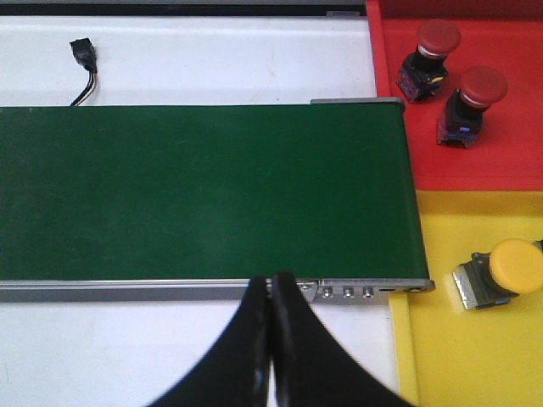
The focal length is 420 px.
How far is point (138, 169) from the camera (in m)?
0.332
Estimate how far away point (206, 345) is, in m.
0.342
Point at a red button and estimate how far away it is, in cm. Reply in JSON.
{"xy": [438, 34], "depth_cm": 37.3}
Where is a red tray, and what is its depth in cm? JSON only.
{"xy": [504, 161], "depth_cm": 40.1}
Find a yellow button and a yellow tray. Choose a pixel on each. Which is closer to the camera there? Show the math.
Yellow button: pixel (515, 259), depth ≈ 28.6 cm
Yellow tray: pixel (462, 358), depth ≈ 33.0 cm
Compare the depths: 28.6 < 33.0
Closer to the camera: yellow button
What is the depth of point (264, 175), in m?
0.328
